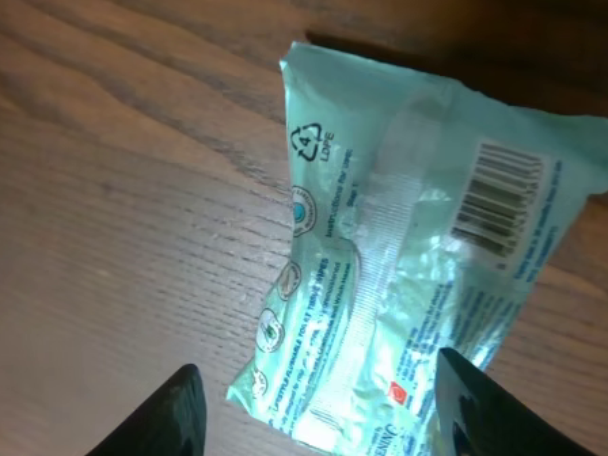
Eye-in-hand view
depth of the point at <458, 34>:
0.113 metres.
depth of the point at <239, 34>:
0.128 metres.
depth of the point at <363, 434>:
0.124 metres.
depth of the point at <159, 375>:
0.183 metres.
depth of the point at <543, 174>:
0.098 metres.
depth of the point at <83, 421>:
0.206 metres.
